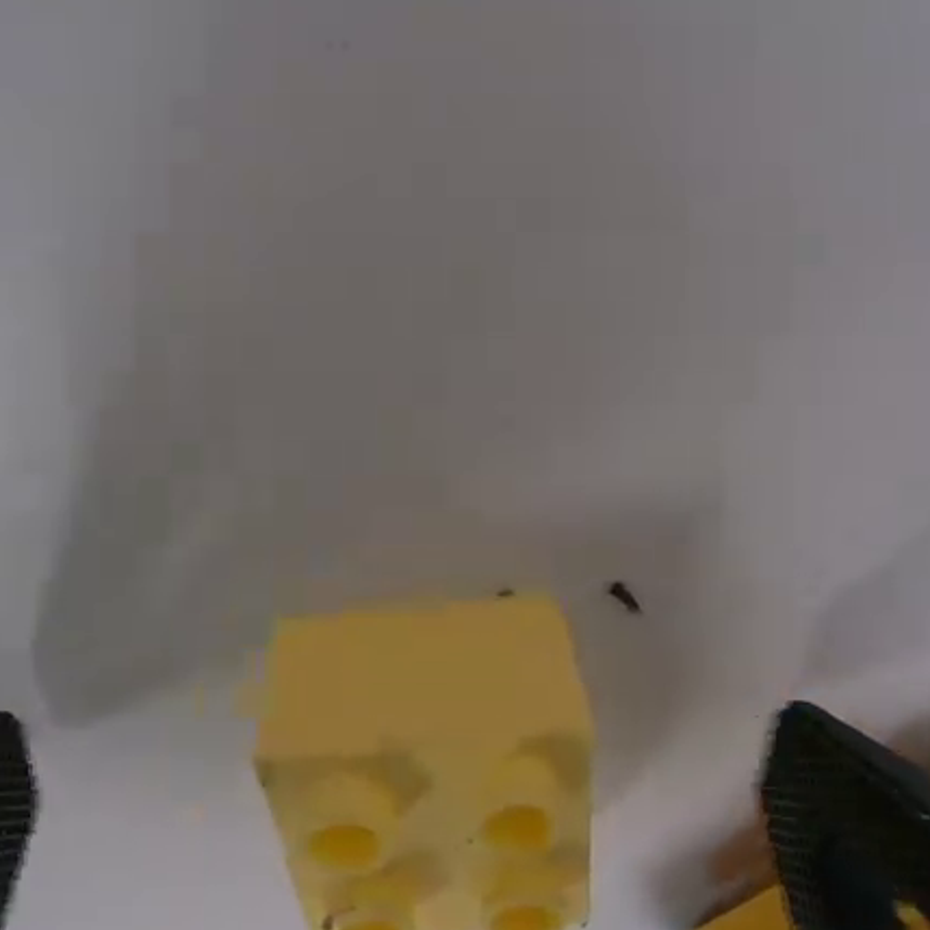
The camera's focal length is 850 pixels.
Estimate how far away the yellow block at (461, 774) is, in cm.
7.5
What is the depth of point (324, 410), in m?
0.081
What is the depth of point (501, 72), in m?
0.065
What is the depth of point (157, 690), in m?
0.100
